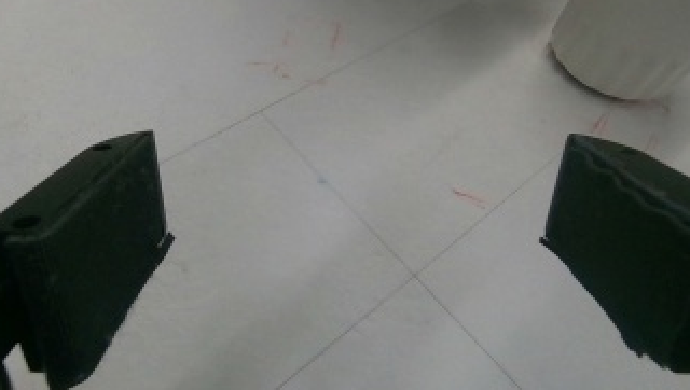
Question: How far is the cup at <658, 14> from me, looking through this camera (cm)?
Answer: That's 18.3 cm.

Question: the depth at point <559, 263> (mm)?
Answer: I'd say 172 mm.

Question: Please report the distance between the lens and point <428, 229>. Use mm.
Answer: Depth: 174 mm.

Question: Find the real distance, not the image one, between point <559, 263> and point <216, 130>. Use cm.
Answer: Approximately 13.9 cm.

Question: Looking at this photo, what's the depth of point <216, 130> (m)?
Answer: Somewhere near 0.186 m.

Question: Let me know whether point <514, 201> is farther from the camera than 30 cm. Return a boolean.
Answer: False

